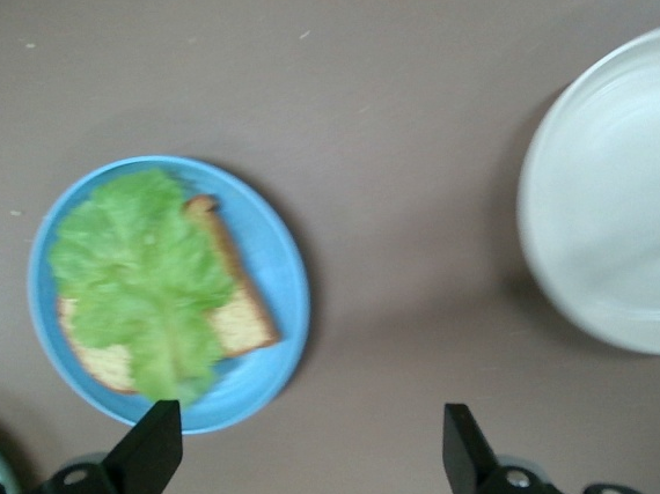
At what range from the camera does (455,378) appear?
0.31 meters

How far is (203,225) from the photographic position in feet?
0.99

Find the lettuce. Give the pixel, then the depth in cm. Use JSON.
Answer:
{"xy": [141, 273], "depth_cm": 29.8}

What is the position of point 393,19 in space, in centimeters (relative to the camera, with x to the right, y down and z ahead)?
(4.1, -14.8, 28.8)

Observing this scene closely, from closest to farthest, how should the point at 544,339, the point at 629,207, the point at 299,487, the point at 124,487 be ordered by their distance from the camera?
the point at 124,487 < the point at 629,207 < the point at 544,339 < the point at 299,487

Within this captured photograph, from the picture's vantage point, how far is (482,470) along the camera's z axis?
111 mm

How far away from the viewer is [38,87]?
1.086ft

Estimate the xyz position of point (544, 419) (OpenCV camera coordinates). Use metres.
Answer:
(0.152, 0.122, 0.308)

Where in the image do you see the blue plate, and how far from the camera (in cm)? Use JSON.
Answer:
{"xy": [280, 260], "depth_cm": 31.0}

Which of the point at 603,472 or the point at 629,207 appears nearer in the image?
the point at 629,207

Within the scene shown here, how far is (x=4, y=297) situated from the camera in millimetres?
359

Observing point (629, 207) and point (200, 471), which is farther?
point (200, 471)

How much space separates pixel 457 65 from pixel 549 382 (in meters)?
0.22

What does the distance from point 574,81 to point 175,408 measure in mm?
289

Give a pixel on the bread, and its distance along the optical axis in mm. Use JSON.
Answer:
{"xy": [243, 319], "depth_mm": 309}

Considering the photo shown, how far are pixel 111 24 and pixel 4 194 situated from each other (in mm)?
153

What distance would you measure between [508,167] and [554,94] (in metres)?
0.05

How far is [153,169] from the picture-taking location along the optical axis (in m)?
0.30

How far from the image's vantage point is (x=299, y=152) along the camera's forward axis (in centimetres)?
30.9

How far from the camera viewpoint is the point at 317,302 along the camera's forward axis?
1.055ft
